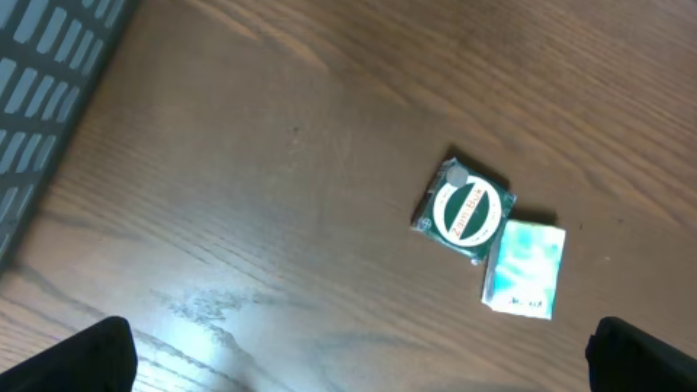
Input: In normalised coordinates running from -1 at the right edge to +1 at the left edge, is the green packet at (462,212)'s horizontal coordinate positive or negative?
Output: negative
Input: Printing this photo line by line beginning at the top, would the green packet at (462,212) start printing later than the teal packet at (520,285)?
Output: no
